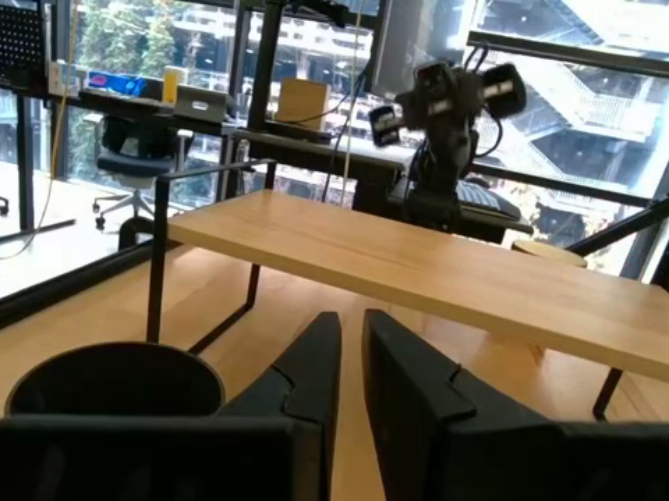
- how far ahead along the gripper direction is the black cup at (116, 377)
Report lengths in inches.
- 2.9 in.
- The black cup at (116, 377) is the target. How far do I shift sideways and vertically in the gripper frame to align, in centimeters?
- Left 9.8 cm / down 6.6 cm.
